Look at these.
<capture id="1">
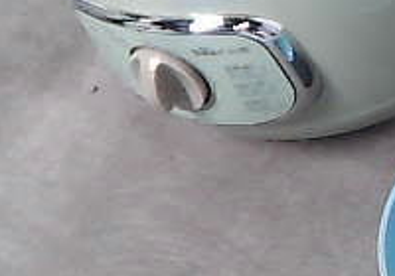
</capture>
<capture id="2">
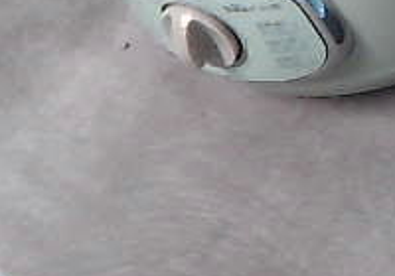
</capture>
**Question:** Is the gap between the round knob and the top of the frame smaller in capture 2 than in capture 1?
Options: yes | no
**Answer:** yes

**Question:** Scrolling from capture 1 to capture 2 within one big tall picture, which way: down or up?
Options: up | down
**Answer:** down

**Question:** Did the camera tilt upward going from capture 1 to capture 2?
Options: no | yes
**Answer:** no

